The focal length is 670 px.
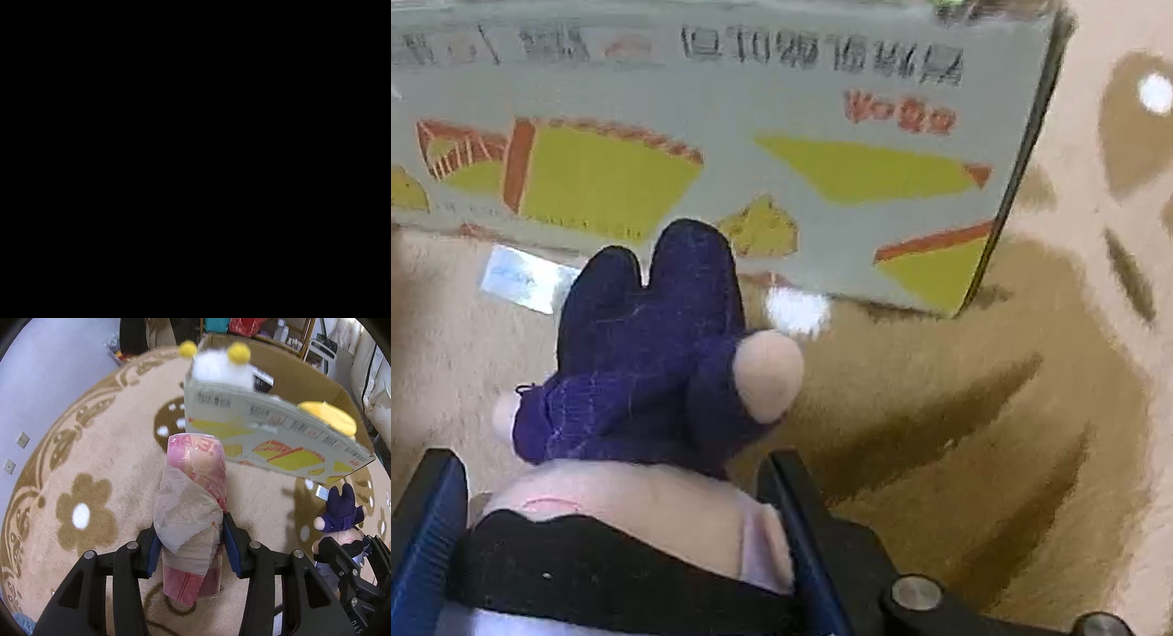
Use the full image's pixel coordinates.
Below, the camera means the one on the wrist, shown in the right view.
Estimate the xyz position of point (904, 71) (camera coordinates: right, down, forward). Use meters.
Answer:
(0.026, -0.047, 0.125)

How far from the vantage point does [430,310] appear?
0.689ft

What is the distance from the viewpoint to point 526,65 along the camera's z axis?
138 mm

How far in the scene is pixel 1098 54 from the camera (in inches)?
10.44

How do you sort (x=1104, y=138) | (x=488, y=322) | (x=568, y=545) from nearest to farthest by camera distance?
(x=568, y=545), (x=488, y=322), (x=1104, y=138)

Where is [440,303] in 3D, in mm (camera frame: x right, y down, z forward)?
(-118, -5, 212)

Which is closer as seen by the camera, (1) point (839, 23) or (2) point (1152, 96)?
(1) point (839, 23)

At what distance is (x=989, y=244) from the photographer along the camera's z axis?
0.171 meters

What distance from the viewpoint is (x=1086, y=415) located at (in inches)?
7.30

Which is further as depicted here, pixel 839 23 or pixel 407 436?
pixel 407 436

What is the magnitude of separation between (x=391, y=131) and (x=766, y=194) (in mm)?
114

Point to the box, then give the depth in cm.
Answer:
(637, 136), 15.7 cm

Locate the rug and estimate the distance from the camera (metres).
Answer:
(1157,441), 0.178 metres

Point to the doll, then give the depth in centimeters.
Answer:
[650,581], 8.4 centimeters

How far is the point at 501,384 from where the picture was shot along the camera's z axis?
195 mm

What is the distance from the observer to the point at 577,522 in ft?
0.297

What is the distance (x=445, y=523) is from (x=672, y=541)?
0.118 feet

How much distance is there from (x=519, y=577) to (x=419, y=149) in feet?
0.482

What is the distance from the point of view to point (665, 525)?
3.67 inches

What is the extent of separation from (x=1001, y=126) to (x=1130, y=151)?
0.138 meters
